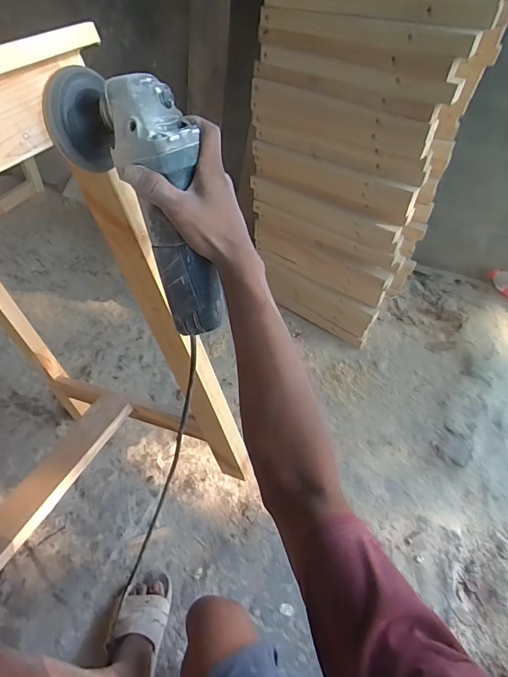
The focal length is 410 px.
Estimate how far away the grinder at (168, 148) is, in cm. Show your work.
Edge pixels: (56, 73), (221, 323)
Real size ≈ 29.8 cm
Size in pixels = √((221 - 56)² + (323 - 73)²) = 300 px
Distance = focal length × real size / size in pixels = 410 × 29.8 / 300 = 40.7 cm
